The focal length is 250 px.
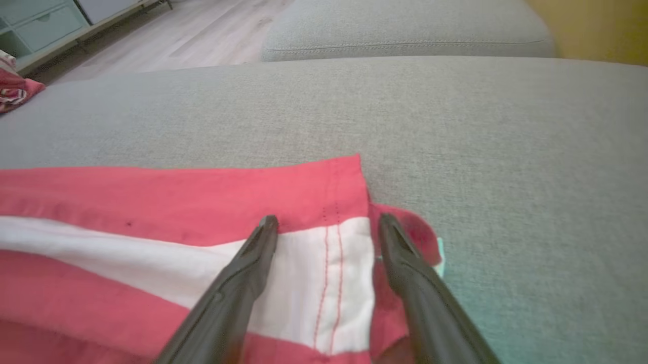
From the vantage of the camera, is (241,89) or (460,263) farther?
(241,89)

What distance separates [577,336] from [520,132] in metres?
0.139

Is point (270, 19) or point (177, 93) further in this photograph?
point (270, 19)

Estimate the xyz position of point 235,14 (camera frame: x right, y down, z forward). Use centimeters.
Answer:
(-69.7, -148.3, 192.2)

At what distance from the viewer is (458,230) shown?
0.137m

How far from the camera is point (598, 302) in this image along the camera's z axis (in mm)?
110

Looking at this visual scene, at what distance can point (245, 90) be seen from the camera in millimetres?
259

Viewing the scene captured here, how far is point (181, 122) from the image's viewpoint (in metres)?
0.232

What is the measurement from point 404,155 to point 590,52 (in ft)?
1.520

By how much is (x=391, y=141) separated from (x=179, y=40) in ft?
6.918

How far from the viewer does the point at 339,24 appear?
453mm

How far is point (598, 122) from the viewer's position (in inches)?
7.21

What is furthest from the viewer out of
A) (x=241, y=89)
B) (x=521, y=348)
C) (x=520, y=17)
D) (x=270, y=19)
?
(x=270, y=19)

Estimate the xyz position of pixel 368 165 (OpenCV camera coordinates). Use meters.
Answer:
(0.031, -0.026, 0.172)

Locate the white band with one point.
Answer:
(304, 273)

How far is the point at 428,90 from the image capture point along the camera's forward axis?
227 millimetres

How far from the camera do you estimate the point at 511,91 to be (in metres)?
0.217

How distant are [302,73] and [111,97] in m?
0.243
